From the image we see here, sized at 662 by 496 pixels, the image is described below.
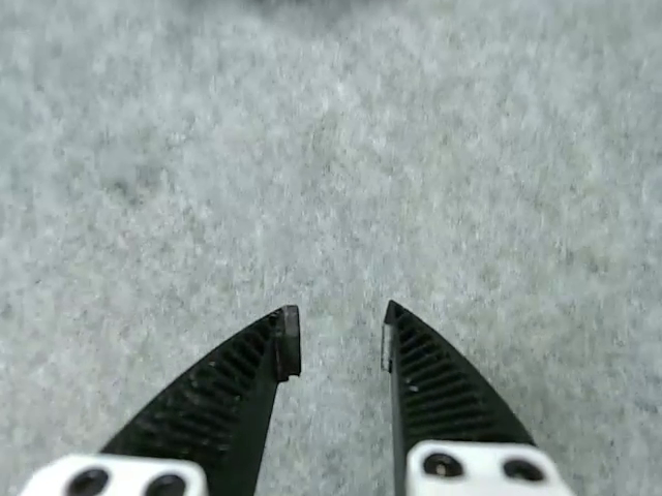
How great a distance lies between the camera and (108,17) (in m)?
0.22

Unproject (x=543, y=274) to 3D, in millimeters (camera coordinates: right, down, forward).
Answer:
(98, 14, 206)

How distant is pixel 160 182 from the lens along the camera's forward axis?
204 millimetres

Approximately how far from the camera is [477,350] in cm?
19.8

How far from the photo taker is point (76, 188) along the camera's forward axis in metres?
0.20

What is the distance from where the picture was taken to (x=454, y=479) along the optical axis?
2.83 inches

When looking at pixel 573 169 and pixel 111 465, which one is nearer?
pixel 111 465

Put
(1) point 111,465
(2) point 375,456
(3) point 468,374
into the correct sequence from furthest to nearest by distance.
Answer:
(2) point 375,456 → (3) point 468,374 → (1) point 111,465

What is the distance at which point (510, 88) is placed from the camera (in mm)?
220

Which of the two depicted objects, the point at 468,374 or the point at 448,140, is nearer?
the point at 468,374

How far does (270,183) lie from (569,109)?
0.470 feet

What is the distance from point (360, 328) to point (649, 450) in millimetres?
130

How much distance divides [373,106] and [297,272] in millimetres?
84

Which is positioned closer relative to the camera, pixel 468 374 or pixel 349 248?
pixel 468 374

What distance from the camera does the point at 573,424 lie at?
195 millimetres

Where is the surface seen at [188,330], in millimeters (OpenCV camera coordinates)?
(-53, 36, 194)

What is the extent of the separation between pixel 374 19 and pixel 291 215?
0.339 ft

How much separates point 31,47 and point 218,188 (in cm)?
10.9

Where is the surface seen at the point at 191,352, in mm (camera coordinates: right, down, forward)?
(-52, 45, 193)

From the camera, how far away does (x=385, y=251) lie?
0.668 feet

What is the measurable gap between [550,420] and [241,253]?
0.15m

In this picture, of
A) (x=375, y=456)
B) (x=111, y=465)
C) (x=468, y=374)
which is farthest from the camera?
(x=375, y=456)

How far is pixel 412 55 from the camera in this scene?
22.1cm
